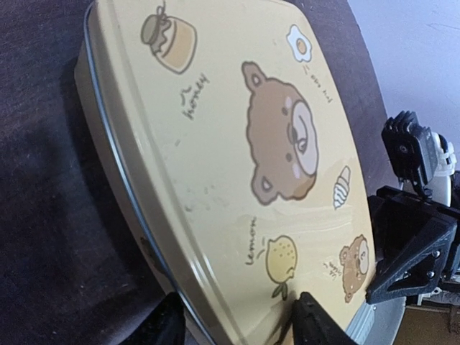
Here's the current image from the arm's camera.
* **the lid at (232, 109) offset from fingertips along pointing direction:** 0.8 inches
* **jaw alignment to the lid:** 0.1 inches left / 3.0 inches up
